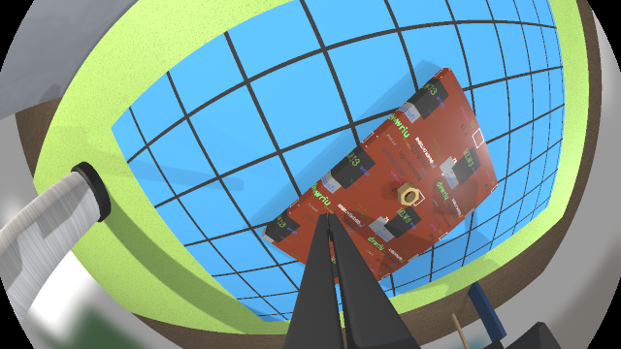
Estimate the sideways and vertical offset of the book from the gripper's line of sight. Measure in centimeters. Right 4.7 centimetres; up 3.6 centimetres
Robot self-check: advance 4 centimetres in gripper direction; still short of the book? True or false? False
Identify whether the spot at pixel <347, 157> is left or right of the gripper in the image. Right
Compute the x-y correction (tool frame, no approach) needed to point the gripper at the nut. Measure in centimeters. Right 7.2 centimetres; up 0.3 centimetres
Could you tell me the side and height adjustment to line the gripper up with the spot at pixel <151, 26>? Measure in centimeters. Left 14.7 centimetres; up 16.0 centimetres
